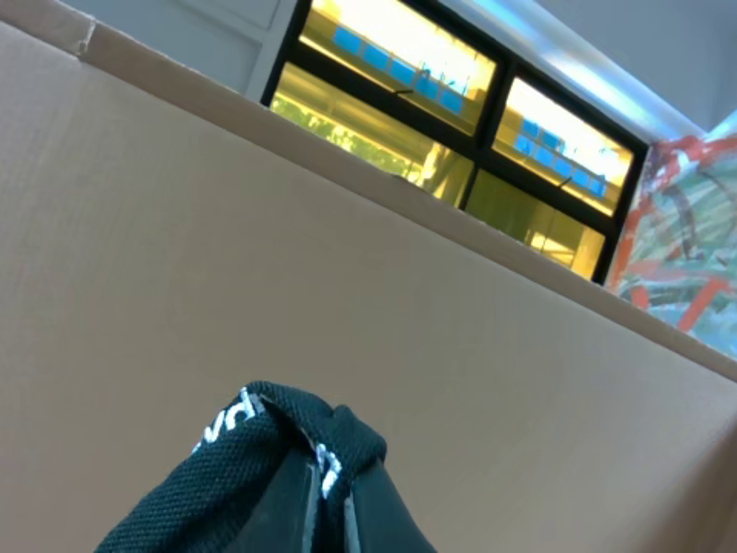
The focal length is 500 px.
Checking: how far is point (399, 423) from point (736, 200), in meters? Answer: ~2.58 m
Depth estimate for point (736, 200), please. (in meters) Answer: Close to 2.43 m.
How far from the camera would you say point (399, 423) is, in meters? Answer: I'd estimate 0.55 m.
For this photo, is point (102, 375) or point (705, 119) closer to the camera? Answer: It looks like point (102, 375) is nearer.
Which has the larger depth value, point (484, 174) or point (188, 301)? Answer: Point (484, 174), I'd say.
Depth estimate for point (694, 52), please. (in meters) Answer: Close to 2.53 m.
